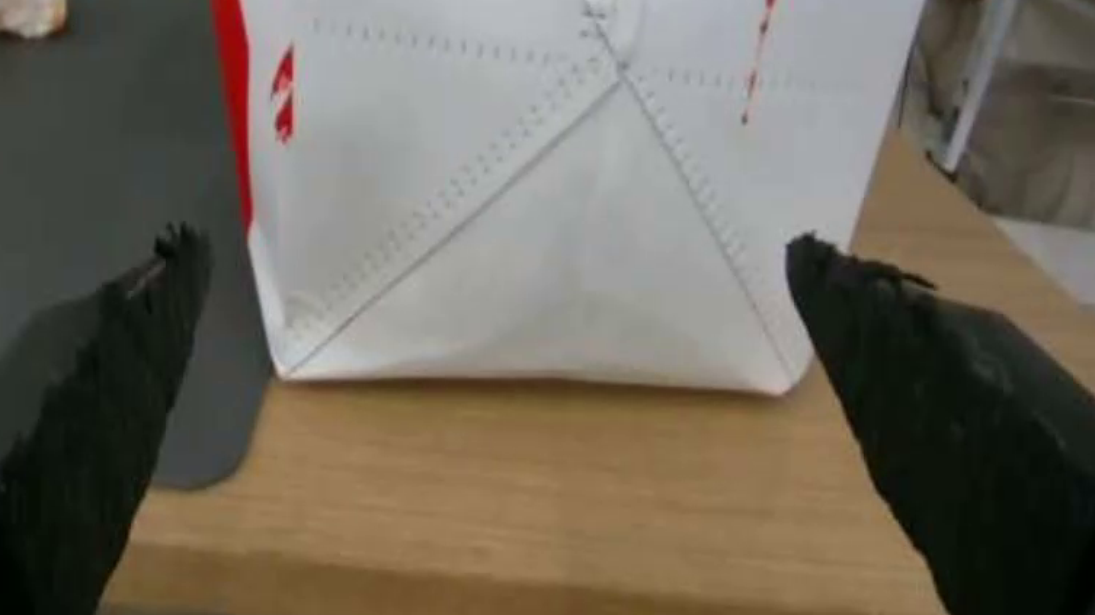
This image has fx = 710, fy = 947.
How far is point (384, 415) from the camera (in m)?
0.262
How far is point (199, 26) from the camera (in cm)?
50.2
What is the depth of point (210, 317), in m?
0.286
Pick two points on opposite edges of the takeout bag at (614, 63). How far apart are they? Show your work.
Actual size: about 23.0 cm
Edge pixels: (223, 63), (903, 63)
Size in pixels = 903 - 223 = 680 px
